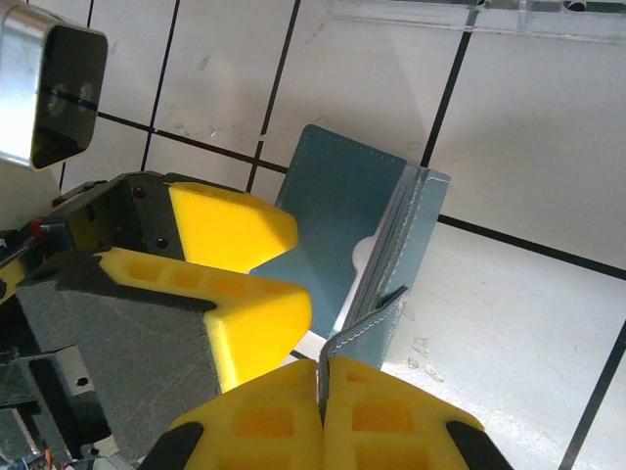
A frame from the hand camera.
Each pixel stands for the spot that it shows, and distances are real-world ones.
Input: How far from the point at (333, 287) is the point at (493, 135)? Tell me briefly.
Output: Around 106 millimeters, point to point.
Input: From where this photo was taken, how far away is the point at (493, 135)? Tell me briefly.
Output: Its depth is about 175 millimeters.
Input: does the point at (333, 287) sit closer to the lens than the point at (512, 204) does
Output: no
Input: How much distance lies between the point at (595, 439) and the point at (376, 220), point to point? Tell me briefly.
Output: Around 131 millimeters, point to point.
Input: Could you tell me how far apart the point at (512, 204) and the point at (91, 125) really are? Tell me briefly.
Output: That's roughly 172 millimeters.
